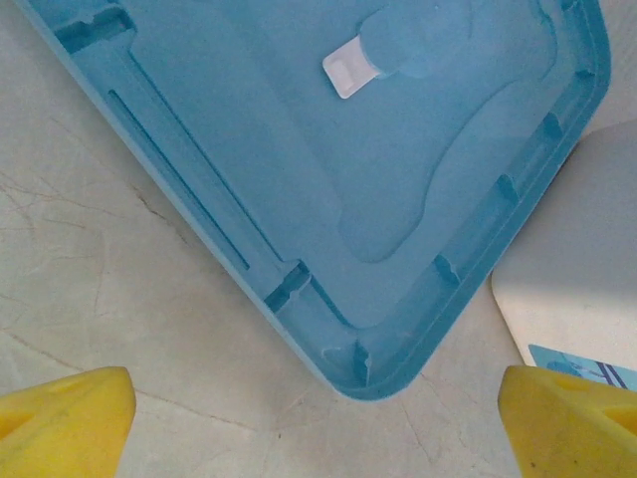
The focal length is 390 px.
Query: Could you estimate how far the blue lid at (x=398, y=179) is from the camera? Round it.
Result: It's roughly 19cm from the lens.
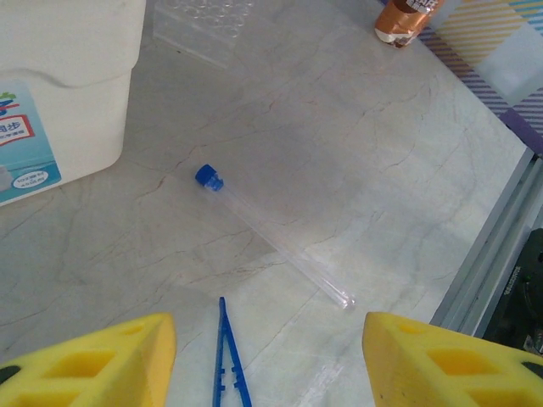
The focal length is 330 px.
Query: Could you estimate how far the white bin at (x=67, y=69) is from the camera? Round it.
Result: It's roughly 14cm from the lens.
